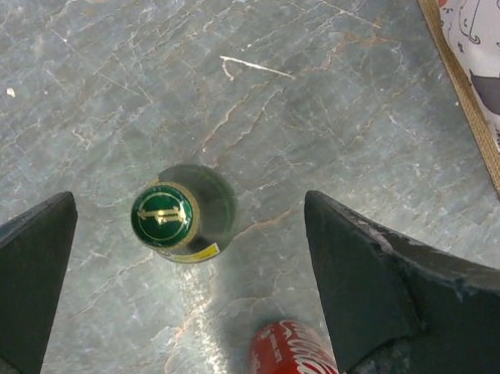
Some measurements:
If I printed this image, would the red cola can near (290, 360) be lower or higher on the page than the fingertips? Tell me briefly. In the image, the red cola can near (290, 360) appears lower than the fingertips.
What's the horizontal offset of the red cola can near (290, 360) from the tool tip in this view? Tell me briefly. 2.3 in right, more or less.
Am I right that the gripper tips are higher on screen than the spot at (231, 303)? Yes.
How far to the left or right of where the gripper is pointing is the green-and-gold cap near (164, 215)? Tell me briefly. From here, 0.4 in left.
